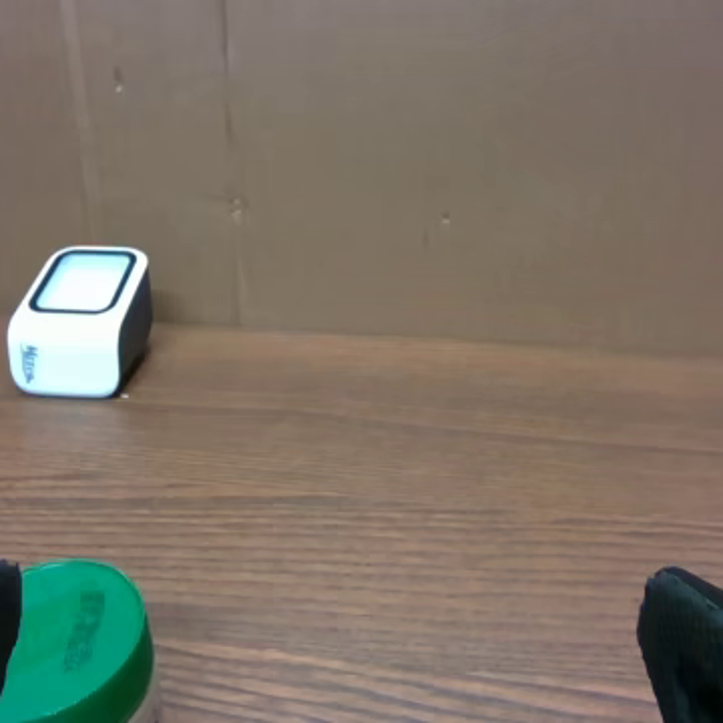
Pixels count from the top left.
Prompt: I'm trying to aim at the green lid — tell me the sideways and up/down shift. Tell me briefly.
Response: 3.0 in to the left and 3.8 in down.

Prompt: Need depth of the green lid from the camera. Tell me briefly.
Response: Its depth is about 7.8 in.

